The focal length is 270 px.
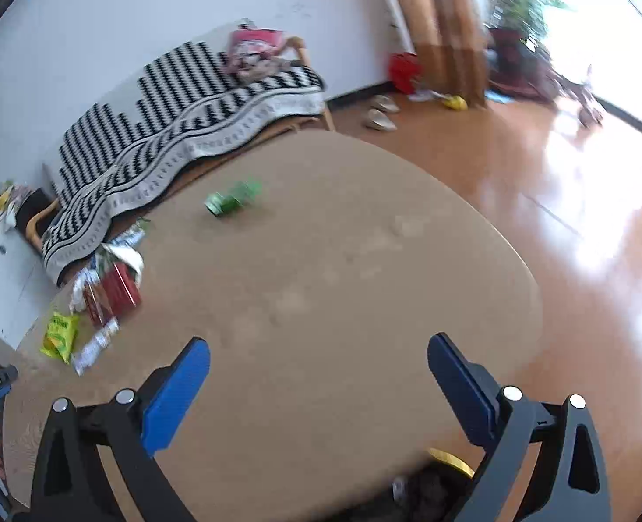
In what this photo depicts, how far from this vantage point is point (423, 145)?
1.222 metres

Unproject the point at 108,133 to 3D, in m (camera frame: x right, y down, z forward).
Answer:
(-1.270, -0.770, 1.096)

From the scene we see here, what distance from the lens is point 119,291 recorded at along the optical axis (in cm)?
26.2

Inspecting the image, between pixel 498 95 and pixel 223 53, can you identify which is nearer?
pixel 223 53

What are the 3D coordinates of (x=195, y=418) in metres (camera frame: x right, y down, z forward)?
(-0.102, 0.127, 0.173)

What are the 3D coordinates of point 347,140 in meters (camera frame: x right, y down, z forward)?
(0.043, -0.194, 0.401)

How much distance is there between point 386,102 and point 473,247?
1849 mm

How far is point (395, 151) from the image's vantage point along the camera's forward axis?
1.242 m

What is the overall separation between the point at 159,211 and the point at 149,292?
8.78 inches

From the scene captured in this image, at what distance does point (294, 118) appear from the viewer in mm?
1058

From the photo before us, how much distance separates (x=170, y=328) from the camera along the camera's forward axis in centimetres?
24.5

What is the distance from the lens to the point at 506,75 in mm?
1364

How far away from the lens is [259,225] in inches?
12.26

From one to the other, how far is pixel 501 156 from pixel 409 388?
1338 mm

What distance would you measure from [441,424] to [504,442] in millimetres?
109

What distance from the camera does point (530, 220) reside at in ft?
2.491

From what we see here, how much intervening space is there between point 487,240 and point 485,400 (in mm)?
184

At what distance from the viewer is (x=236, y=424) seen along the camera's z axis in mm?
165

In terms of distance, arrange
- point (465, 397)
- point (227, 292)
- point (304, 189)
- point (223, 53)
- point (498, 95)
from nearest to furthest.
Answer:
point (465, 397) → point (227, 292) → point (304, 189) → point (223, 53) → point (498, 95)

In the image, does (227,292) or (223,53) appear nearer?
(227,292)

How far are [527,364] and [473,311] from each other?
0.059 m

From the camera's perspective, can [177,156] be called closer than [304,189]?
No

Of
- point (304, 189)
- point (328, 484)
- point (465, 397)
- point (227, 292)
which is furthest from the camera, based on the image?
point (304, 189)
